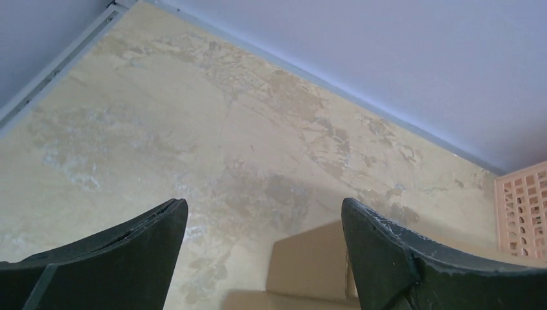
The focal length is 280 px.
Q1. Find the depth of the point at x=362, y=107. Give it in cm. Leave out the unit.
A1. 56.3

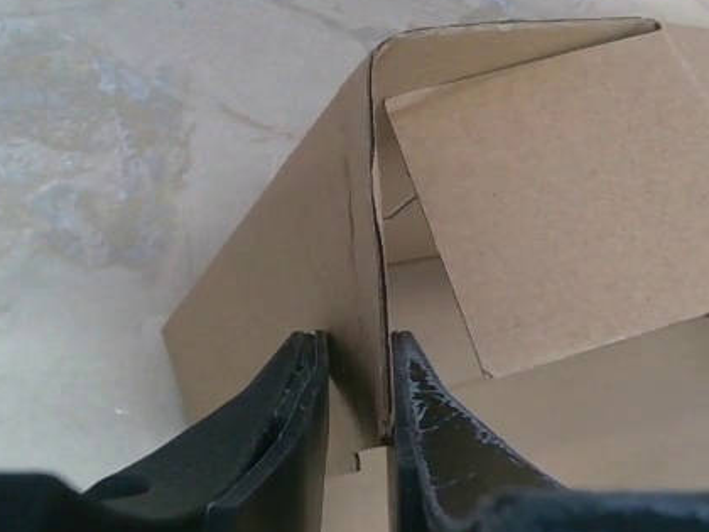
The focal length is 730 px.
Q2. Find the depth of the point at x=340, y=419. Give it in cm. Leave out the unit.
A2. 14.1

